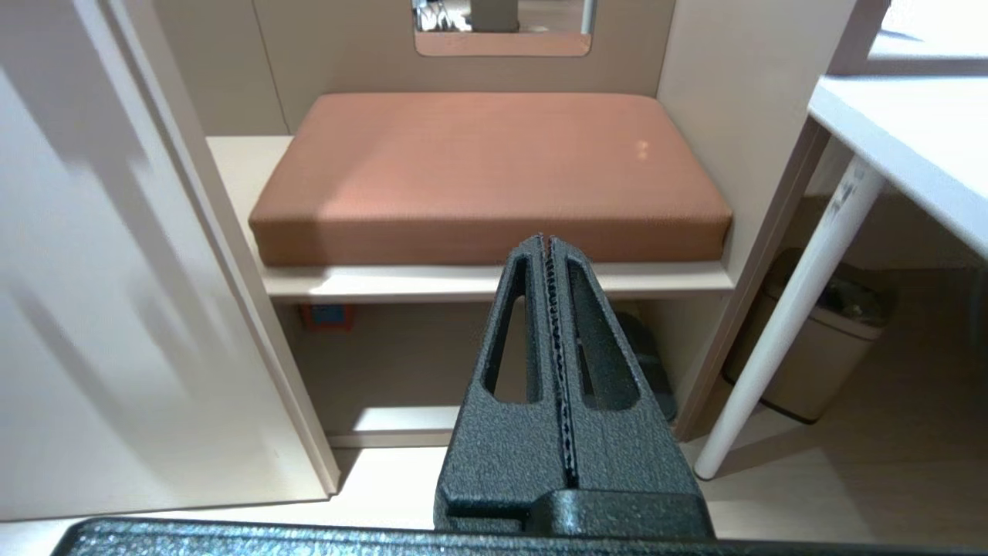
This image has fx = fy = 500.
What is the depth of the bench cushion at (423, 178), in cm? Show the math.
Physical size: about 66.9 cm
Edge pixels: (270, 180), (706, 175)
Size in pixels = sqrt((706 - 270)^2 + (180 - 175)^2) = 436 px
Distance = focal length * physical size / size in pixels = 500 * 66.9 / 436 = 76.7 cm
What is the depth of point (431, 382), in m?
1.025
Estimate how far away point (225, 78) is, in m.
0.987
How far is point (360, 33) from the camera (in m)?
0.942
